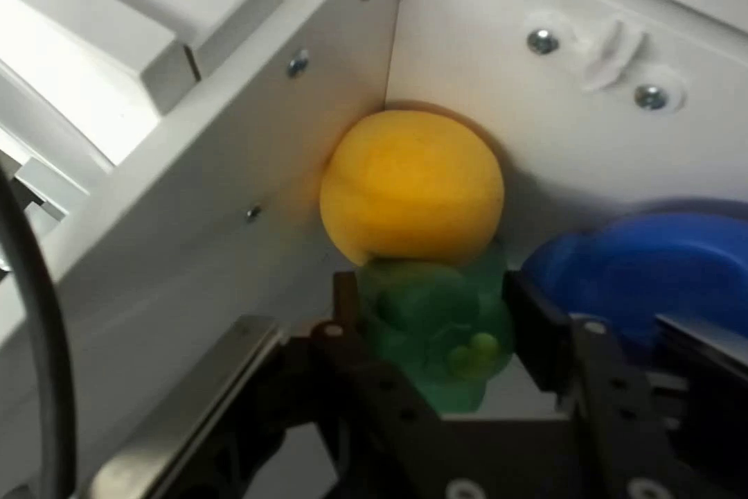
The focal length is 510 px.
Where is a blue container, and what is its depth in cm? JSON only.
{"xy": [683, 264], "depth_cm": 13.5}
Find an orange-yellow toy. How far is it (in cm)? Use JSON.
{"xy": [412, 182], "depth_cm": 15.7}
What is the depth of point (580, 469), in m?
0.083
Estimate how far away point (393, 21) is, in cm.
16.2
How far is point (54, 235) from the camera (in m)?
0.102
